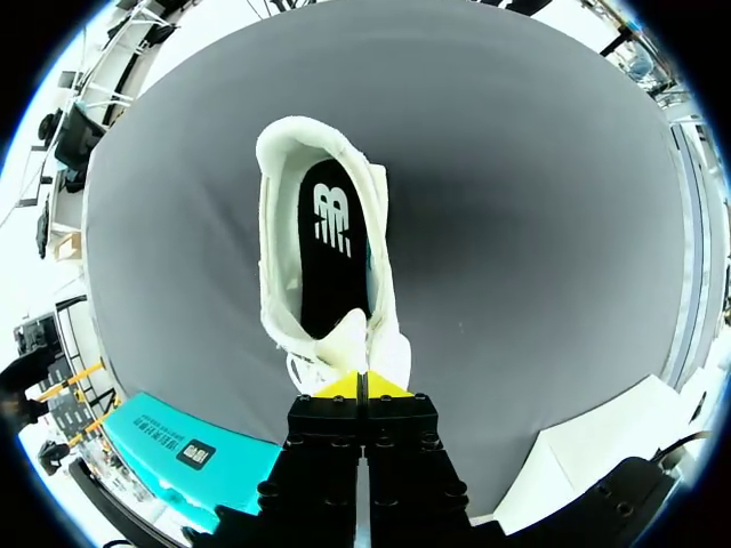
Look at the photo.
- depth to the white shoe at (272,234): 0.15 m
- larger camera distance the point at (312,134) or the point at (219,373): The point at (219,373)
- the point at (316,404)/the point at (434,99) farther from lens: The point at (434,99)
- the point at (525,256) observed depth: 0.21 m
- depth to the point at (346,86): 0.20 m
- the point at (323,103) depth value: 0.20 m
